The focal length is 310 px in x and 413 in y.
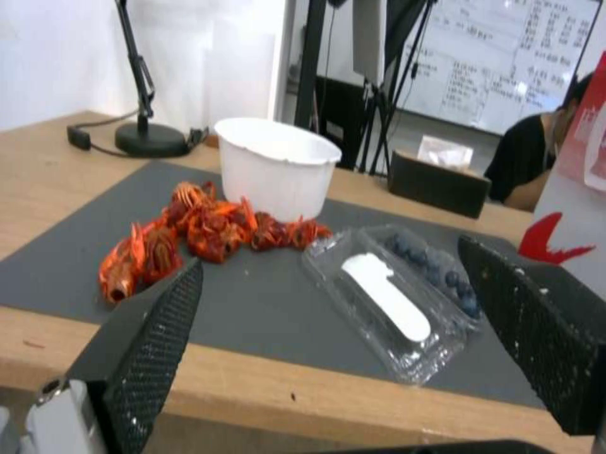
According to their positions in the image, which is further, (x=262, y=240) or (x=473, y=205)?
(x=473, y=205)

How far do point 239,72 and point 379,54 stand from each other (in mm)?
691

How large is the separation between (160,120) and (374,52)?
87.0 centimetres

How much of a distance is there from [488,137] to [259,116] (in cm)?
259.1

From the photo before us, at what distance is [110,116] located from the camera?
0.802m

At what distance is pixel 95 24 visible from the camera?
749 millimetres

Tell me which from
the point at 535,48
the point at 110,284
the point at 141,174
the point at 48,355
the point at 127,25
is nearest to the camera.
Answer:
the point at 48,355

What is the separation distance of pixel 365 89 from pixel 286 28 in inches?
73.06

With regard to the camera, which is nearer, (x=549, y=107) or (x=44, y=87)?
(x=44, y=87)

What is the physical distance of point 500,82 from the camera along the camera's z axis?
2.470 meters

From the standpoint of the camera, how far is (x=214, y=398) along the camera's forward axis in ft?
0.820

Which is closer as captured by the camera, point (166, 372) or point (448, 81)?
point (166, 372)

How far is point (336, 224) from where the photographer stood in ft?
1.830

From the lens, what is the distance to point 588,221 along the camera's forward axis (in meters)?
0.461

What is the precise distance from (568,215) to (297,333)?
1.570 ft

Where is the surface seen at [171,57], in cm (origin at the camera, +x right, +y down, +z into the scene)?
(-32.5, -32.8, 77.5)

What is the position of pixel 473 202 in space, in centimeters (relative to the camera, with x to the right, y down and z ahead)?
(41.7, -5.3, 74.4)

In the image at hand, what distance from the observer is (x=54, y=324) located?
0.272 meters

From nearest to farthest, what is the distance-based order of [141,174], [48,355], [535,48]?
[48,355] → [141,174] → [535,48]

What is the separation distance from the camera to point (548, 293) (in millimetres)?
81

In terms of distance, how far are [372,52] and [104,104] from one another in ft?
3.238

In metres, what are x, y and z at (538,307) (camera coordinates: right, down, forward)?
(0.062, 0.015, 0.080)

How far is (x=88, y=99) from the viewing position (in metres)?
0.802
